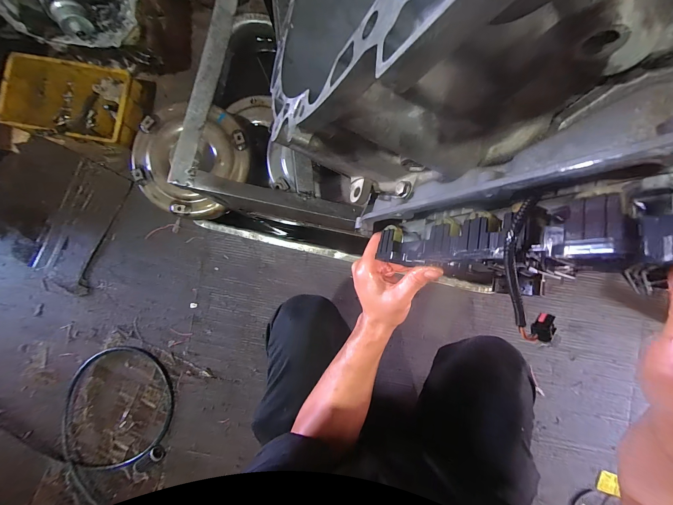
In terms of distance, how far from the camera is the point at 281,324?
475 millimetres

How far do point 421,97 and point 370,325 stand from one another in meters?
0.261

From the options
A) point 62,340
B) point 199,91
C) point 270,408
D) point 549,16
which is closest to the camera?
point 549,16

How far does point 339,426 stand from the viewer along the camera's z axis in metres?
0.391

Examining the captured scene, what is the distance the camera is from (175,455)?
2.883 feet

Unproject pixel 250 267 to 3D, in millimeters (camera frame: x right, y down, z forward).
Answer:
(-251, 43, 827)

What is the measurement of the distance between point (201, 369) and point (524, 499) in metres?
0.805

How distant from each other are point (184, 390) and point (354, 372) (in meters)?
0.730

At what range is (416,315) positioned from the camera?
0.777 metres

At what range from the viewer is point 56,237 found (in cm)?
96.6

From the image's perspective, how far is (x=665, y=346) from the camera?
0.170 m

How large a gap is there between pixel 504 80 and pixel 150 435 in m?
1.203

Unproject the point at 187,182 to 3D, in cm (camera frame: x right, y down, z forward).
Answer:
(-20.5, -9.6, 38.9)

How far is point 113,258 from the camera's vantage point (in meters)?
0.895

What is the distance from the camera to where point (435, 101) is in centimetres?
16.9

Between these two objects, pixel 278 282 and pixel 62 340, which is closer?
pixel 278 282

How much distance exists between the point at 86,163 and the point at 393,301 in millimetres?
1071

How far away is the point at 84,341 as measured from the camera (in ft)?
3.234

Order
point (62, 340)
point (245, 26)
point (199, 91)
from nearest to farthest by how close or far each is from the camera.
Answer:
point (199, 91) → point (245, 26) → point (62, 340)

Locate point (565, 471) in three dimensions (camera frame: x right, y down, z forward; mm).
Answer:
(548, 523, 676)

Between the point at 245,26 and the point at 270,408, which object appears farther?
the point at 245,26

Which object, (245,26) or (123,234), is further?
(123,234)

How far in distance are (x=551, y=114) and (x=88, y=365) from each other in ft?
4.266
